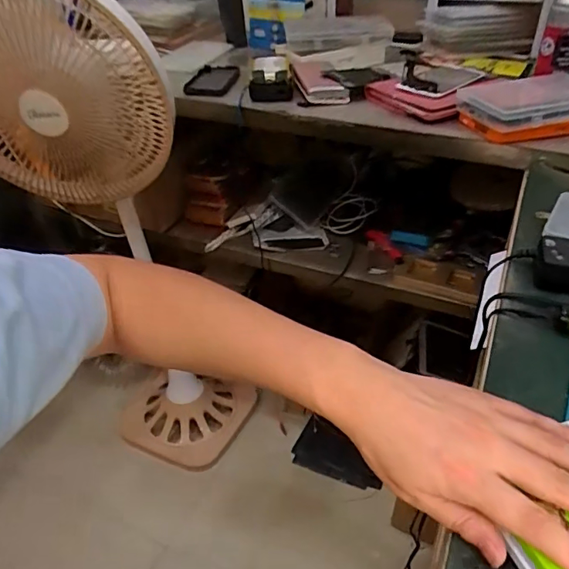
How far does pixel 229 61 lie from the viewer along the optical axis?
96.3cm

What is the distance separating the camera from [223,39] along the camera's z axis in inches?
40.72

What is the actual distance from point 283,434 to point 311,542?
0.267 metres

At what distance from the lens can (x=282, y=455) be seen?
3.855 feet

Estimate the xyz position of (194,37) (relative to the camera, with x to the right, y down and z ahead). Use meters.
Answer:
(-0.165, -0.454, 1.007)

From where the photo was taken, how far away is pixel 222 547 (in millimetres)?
1023

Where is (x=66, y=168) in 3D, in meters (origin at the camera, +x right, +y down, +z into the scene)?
(-0.322, -0.167, 0.789)

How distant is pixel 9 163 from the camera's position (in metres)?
0.786

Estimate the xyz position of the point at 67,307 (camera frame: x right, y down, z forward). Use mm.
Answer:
(-142, 17, 338)

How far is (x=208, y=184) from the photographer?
38.19 inches

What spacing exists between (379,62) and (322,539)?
0.942 meters

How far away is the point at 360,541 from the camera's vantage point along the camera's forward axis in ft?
3.313

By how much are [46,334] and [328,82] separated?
600mm

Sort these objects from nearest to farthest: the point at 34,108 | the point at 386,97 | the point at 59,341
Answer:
1. the point at 59,341
2. the point at 34,108
3. the point at 386,97

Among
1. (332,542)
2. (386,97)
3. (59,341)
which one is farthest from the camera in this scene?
(332,542)

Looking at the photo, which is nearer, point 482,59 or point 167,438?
point 482,59

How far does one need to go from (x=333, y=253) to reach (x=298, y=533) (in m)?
0.617

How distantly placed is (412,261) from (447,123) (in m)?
0.254

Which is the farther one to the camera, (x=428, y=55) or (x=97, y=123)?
(x=428, y=55)

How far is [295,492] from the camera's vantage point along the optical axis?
3.650 ft

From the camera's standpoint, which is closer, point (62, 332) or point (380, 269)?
point (62, 332)

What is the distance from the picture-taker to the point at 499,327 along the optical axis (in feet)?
1.417

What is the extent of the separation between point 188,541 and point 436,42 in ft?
3.560
